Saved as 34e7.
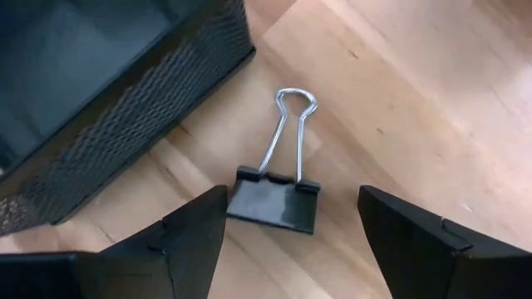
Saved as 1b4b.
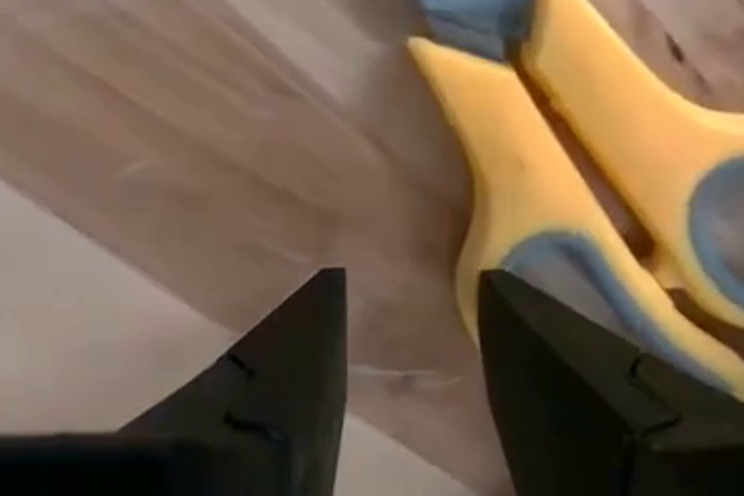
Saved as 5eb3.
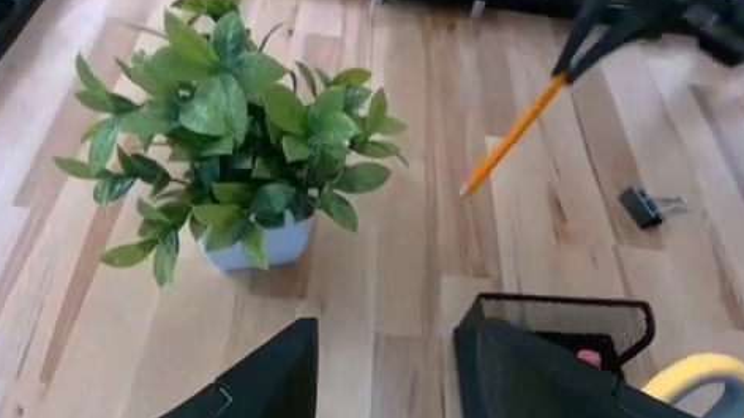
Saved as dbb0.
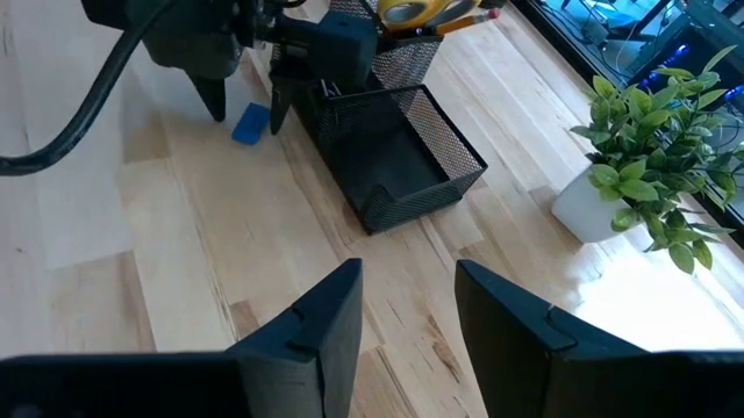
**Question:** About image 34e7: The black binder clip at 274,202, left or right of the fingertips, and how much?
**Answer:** 0.9 centimetres left

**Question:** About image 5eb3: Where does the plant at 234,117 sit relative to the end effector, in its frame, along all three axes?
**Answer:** 6.0 centimetres left / 3.8 centimetres up / 10.7 centimetres forward

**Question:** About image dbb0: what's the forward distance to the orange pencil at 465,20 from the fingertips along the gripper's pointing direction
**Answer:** 22.1 centimetres

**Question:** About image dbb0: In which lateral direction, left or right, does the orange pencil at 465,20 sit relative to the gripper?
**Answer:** Right

